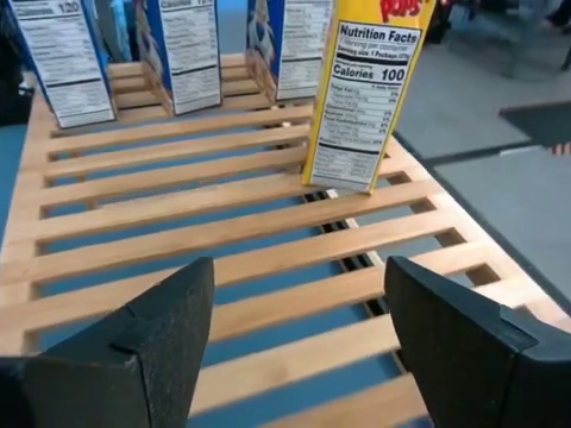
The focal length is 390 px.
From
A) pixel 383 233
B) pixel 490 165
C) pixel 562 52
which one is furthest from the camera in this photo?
pixel 562 52

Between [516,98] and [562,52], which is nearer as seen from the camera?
[516,98]

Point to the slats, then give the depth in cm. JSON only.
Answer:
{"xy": [192, 232], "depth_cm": 20.0}

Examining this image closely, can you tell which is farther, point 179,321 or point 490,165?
point 490,165

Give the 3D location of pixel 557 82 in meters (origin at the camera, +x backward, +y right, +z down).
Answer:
(-2.702, 1.872, -0.906)

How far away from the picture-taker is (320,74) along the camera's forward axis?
0.194 meters

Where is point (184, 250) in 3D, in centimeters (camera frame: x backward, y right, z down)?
(-19.3, -5.1, 1.8)

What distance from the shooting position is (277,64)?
28.4cm

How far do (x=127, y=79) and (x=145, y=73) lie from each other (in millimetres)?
35

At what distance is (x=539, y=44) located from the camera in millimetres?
2989

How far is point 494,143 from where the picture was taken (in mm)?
2088

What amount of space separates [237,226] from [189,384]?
12.6 cm

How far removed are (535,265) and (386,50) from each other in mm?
1605

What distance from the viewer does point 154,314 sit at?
0.069m

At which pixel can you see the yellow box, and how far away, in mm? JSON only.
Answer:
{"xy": [364, 95], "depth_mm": 184}

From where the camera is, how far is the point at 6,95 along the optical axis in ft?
1.745

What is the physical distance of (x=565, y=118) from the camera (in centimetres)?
232.9

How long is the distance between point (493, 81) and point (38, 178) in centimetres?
304.0

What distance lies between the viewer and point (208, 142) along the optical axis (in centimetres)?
26.1
